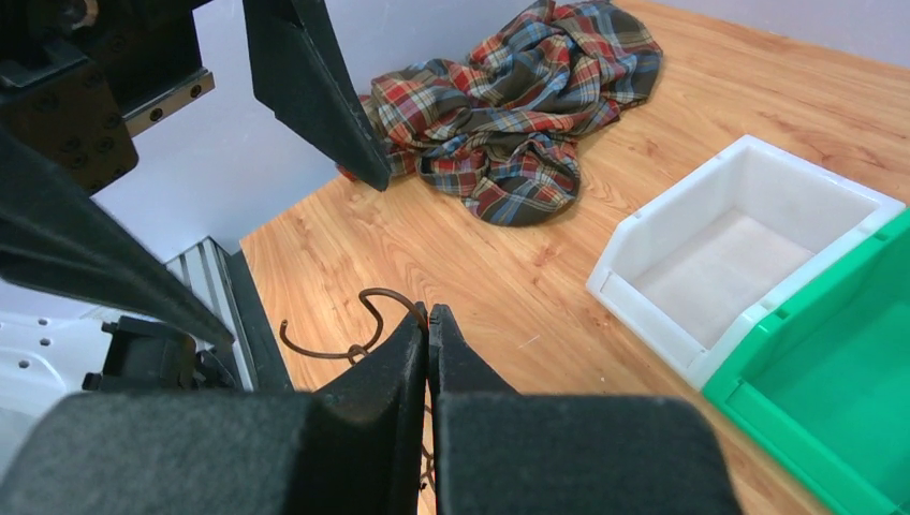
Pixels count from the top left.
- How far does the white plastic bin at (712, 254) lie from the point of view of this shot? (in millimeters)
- 412 mm
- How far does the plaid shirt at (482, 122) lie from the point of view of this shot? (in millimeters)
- 516 mm
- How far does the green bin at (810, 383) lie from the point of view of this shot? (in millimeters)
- 328 mm
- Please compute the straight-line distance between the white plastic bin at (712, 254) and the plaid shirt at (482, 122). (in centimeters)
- 26.9 cm
